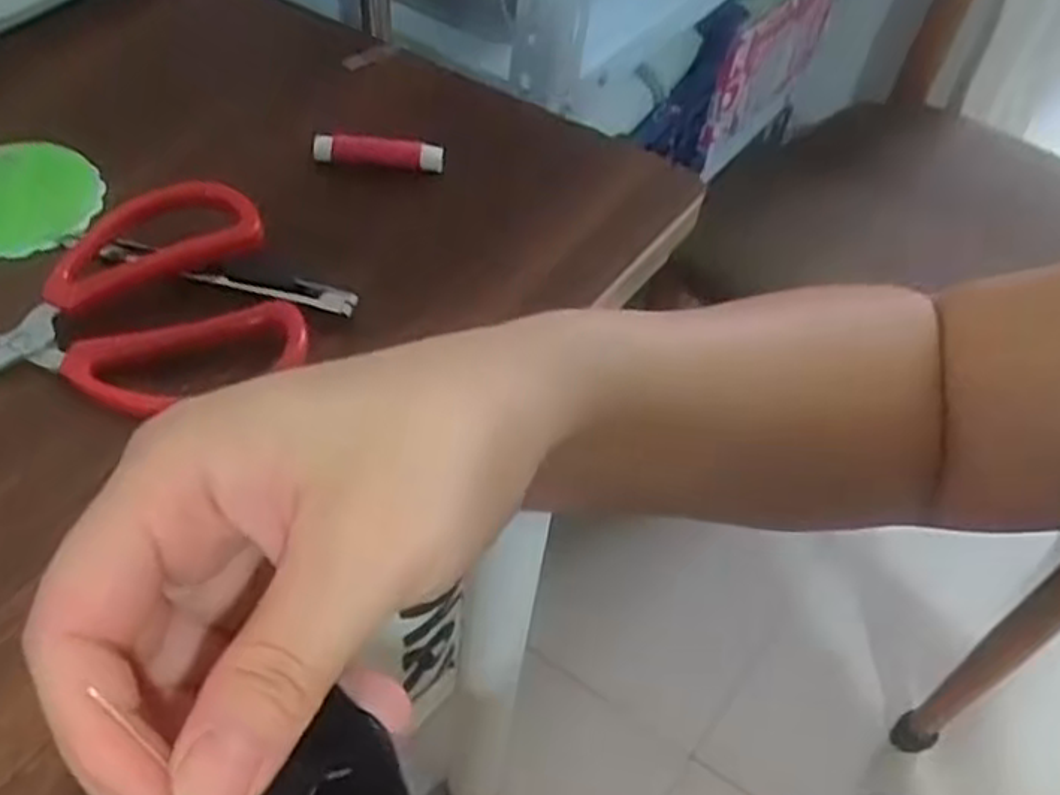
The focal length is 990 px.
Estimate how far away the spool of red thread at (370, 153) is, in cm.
43.8
